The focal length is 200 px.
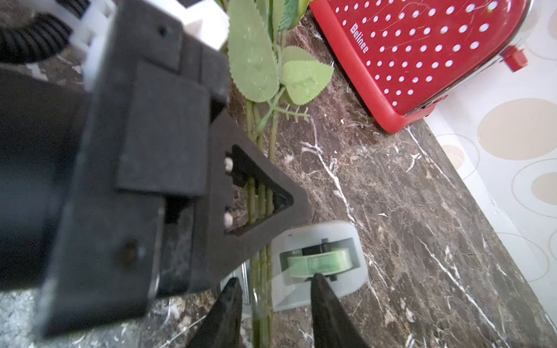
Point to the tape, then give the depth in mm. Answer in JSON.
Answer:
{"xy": [331, 230], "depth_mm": 170}

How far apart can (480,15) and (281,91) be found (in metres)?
0.242

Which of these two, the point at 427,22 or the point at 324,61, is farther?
the point at 324,61

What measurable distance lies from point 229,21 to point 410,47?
25.8cm

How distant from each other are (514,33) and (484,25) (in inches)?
1.09

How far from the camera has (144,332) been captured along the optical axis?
135 mm

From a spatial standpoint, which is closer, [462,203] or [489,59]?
[489,59]

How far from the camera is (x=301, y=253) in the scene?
0.524 feet

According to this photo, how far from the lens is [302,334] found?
18.0 cm

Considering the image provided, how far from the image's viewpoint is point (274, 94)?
0.419ft

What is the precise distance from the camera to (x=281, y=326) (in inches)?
6.87

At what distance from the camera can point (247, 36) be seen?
4.38 inches

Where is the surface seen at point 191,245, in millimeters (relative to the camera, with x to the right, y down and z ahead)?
(-27, 20, 62)

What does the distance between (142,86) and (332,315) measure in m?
0.082

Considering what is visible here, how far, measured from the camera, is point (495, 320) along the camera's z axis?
0.311 m

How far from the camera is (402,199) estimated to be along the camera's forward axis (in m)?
0.306

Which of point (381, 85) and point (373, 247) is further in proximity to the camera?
point (381, 85)

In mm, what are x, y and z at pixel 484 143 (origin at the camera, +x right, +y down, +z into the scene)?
(413, -57, 407)
